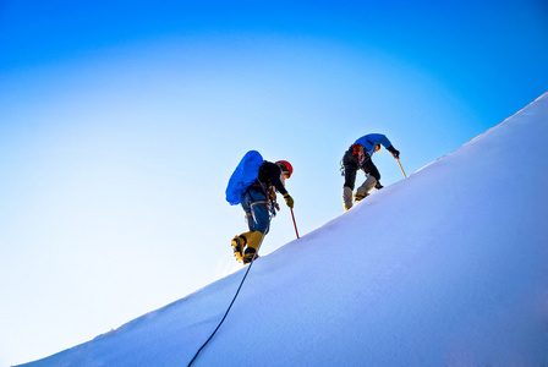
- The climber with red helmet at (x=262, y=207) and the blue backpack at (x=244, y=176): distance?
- 0.44 m
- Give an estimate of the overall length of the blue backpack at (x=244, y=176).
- 0.70 m
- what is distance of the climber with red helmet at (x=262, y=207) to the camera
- 3.60 m
